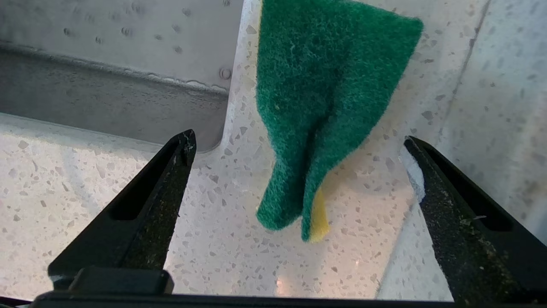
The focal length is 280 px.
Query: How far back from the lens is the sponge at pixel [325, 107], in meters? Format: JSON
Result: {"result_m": 0.127}
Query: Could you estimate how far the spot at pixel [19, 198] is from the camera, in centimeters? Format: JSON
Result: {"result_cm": 14.2}
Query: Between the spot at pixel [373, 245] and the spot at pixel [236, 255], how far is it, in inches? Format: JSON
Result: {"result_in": 3.0}
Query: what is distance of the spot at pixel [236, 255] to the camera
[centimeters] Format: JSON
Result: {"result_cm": 15.0}
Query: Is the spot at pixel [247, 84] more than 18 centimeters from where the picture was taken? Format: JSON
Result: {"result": false}
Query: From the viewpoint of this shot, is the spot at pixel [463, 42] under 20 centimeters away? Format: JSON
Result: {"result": true}
